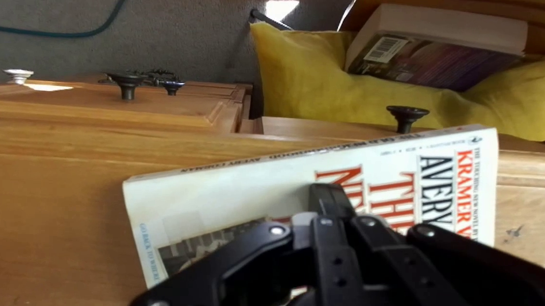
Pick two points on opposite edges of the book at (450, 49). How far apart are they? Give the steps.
Actual size ≈ 18.0 cm
Endpoints: (356, 36), (520, 60)
Apparent size = √((520 - 356)² + (60 - 36)²) = 166 px
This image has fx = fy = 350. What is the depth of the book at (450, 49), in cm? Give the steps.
Distance = focal length · actual size / apparent size = 350 · 18.0 / 166 = 38.0 cm
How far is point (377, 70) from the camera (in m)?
0.45
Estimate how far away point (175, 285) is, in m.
0.09
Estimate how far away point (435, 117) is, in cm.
44.9
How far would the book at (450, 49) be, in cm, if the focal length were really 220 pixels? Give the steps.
Distance = focal length · actual size / apparent size = 220 · 18.0 / 166 = 23.9 cm
